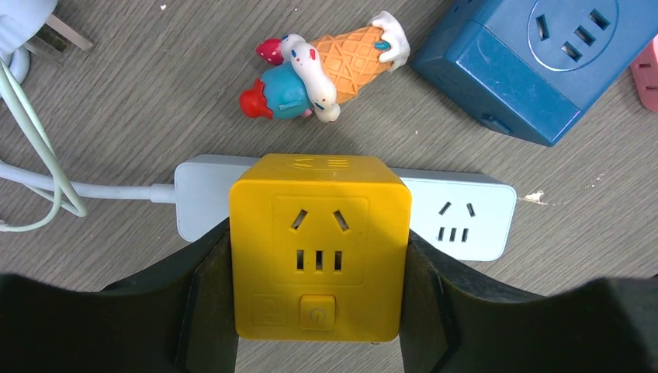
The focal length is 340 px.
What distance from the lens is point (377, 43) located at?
14.8 cm

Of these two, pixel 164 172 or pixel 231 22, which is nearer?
pixel 231 22

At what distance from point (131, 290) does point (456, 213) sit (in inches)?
5.82

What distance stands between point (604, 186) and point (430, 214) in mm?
115

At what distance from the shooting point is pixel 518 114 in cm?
12.5

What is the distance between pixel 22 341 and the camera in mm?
38

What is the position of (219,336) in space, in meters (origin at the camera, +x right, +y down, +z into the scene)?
(-0.032, 0.043, 0.097)

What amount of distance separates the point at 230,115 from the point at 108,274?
0.434ft

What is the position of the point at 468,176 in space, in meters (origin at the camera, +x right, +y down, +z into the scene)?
(0.076, -0.006, 0.182)

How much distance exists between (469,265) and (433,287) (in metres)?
0.143

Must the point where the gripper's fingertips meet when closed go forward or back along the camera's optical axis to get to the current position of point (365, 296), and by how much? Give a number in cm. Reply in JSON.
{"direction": "back", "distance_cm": 3.7}

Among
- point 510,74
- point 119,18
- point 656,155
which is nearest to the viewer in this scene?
point 510,74

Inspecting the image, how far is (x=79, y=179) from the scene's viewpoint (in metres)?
0.193

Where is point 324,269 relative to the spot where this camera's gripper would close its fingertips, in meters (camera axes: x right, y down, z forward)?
(0.002, 0.008, -0.039)

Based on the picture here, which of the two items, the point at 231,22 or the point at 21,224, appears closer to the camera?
the point at 231,22

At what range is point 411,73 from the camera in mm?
177

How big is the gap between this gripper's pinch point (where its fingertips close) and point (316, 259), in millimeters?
39

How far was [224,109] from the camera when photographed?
0.182m

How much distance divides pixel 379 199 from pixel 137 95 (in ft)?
0.491

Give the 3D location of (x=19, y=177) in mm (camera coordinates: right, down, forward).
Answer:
(-168, -5, 180)

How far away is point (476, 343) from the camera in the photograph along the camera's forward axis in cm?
6.1

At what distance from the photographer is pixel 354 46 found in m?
0.146

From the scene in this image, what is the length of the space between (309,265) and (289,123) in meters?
0.097

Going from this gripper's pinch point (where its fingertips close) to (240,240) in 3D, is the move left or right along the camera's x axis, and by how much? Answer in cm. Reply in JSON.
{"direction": "left", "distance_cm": 2.5}

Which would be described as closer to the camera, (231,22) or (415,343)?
(415,343)

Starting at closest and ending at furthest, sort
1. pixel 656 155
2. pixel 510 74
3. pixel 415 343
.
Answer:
1. pixel 415 343
2. pixel 510 74
3. pixel 656 155

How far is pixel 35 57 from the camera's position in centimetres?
17.3
